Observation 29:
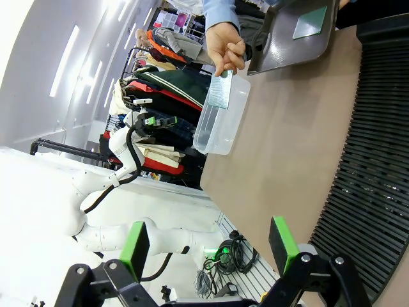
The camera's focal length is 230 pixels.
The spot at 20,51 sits 151.0 cm from the camera.
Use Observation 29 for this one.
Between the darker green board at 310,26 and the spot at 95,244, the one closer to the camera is the darker green board at 310,26.
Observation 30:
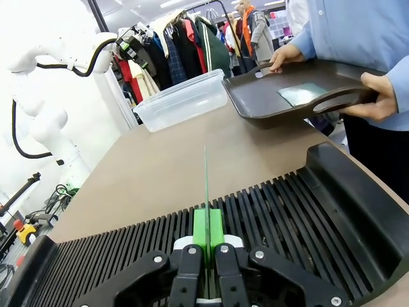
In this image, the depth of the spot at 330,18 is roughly 35.9 cm.
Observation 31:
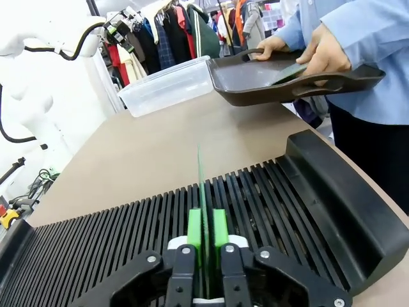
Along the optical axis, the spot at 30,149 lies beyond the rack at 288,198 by 116.0 cm.
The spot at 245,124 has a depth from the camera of 42.8 cm.
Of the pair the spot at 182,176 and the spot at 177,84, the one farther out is the spot at 177,84.
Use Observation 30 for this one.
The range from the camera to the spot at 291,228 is 19.9 cm.
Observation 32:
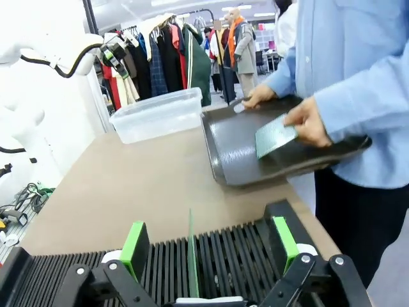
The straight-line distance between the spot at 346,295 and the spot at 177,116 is 70.3 cm.
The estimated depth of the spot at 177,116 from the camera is 72.8 cm.
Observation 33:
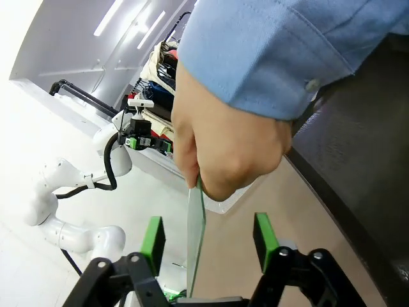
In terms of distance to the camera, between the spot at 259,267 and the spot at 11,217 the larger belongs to the spot at 11,217.
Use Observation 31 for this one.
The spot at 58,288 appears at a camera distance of 18.0 cm.
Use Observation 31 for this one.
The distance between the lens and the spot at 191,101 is 70.7 cm.
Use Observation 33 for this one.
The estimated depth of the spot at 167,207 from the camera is 193.6 cm.
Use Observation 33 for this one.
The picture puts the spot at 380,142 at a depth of 25.6 cm.
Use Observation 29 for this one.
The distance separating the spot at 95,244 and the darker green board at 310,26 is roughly 102.8 cm.
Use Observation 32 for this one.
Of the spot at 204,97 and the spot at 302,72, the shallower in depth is the spot at 302,72.
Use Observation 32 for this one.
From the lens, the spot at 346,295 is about 6.7 cm away.
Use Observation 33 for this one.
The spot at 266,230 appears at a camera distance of 12.3 cm.
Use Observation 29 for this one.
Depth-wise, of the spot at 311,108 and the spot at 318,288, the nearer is the spot at 318,288.
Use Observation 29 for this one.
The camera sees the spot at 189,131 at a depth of 201.4 cm.
